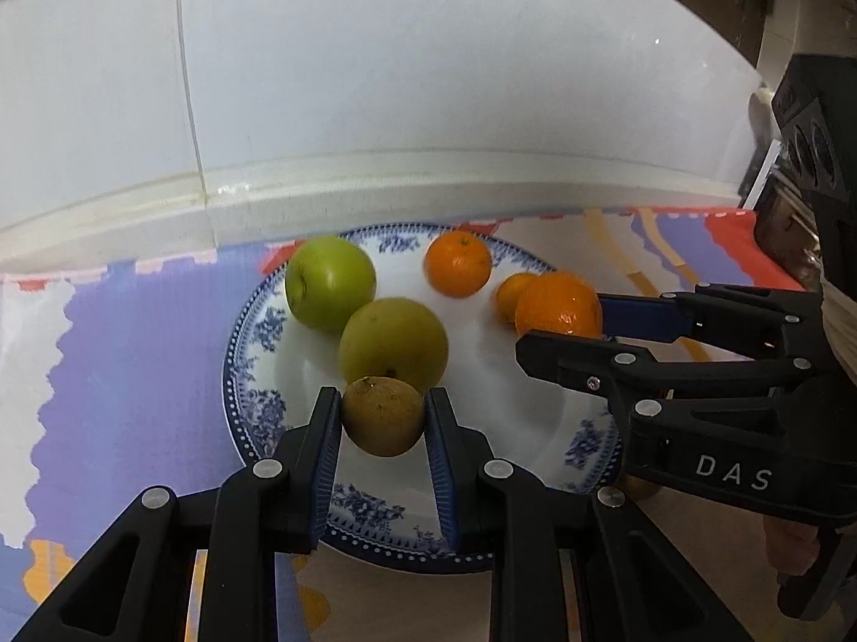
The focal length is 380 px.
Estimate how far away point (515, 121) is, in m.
0.248
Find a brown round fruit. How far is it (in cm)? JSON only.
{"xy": [381, 410], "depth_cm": 10.6}
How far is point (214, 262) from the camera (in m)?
0.233
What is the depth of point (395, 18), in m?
0.177
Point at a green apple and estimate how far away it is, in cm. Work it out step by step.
Position in the image: (330, 280)
Opposite edges: (294, 315), (360, 248)
Span in pixels = sqrt((360 - 294)**2 + (315 - 248)**2) = 94 px
Real span ~ 4.8 cm
Depth = focal length * real span / span in pixels = 380 * 4.8 / 94 = 19.4 cm
